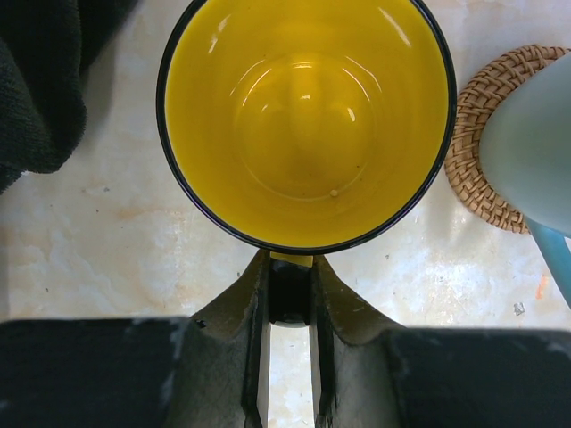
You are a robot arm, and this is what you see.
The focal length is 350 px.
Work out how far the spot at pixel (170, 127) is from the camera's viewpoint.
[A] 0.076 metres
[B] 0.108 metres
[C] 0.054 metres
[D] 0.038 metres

B

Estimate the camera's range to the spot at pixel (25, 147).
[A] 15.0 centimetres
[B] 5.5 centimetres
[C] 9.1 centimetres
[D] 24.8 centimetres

A

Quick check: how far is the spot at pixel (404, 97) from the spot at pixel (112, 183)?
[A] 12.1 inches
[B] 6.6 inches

B

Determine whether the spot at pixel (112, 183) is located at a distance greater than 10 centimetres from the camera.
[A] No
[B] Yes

B

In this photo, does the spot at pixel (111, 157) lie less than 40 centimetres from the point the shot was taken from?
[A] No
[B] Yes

B

